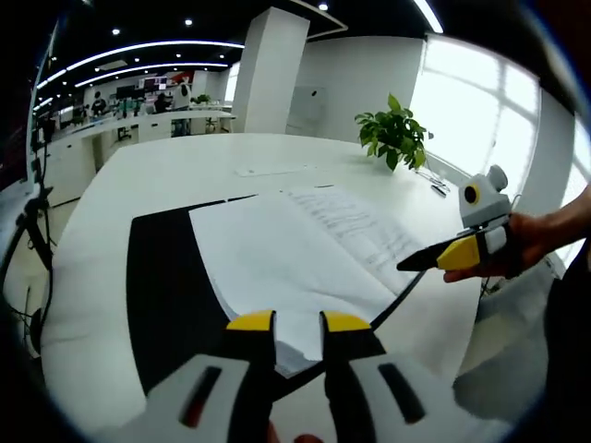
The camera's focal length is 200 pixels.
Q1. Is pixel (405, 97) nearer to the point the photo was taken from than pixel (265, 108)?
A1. yes

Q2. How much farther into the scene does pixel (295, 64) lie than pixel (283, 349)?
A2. 6.9 ft

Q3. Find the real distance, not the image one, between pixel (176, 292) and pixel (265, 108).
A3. 9.7 ft

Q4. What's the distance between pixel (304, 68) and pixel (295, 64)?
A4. 2.8 ft

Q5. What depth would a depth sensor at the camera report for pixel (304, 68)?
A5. 9.5 ft

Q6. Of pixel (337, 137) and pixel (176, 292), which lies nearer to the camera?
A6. pixel (176, 292)

